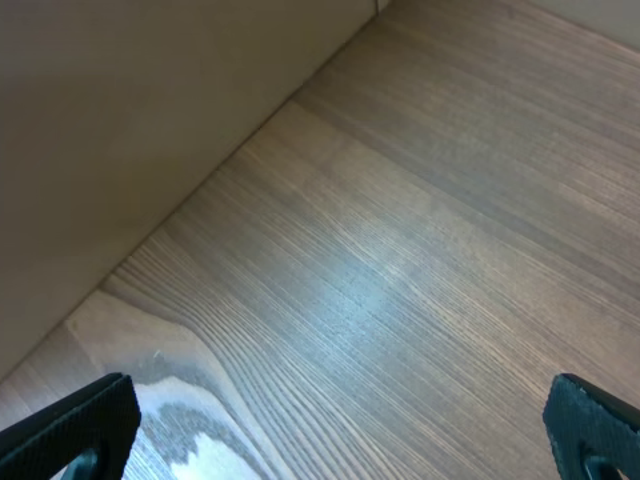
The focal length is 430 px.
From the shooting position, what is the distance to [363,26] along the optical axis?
57.5 centimetres

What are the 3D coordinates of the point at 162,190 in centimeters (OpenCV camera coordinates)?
(-17.7, -5.6, 49.7)

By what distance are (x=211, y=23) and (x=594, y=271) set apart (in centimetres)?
43.4

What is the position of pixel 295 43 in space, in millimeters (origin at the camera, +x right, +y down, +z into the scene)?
(-28, -231, 510)

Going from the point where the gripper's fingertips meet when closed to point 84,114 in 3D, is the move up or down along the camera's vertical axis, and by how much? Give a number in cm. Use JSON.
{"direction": "up", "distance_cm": 14.3}

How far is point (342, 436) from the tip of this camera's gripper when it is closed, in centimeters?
32.6

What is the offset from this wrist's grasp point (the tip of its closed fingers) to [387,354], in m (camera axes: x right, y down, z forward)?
(0.059, 0.074, 0.310)

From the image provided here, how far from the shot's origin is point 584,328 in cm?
37.2

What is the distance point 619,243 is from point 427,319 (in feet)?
0.65

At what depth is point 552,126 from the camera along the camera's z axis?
45.5cm

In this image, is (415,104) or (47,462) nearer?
(47,462)

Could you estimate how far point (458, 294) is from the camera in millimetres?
411

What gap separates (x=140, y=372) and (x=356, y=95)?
399 mm

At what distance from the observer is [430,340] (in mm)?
401

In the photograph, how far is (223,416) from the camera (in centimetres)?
42.0

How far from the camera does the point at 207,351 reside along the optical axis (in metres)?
0.45

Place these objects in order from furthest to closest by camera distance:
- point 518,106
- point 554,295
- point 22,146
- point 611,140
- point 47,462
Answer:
point 518,106
point 611,140
point 554,295
point 22,146
point 47,462

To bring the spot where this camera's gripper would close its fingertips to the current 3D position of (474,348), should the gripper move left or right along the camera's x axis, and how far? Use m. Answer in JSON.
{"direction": "right", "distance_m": 0.137}

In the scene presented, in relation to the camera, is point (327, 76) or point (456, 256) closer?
point (456, 256)

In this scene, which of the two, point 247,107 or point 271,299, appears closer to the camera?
point 271,299

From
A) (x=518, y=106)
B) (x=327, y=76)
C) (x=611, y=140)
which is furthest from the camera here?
(x=327, y=76)

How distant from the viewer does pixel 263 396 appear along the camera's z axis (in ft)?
1.37

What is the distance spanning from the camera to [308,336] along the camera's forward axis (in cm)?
43.1

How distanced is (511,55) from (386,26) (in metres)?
0.17

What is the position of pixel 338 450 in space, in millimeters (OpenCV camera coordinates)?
(16, 188, 385)

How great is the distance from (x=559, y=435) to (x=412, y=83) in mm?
496

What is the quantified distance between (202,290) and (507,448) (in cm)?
33.4
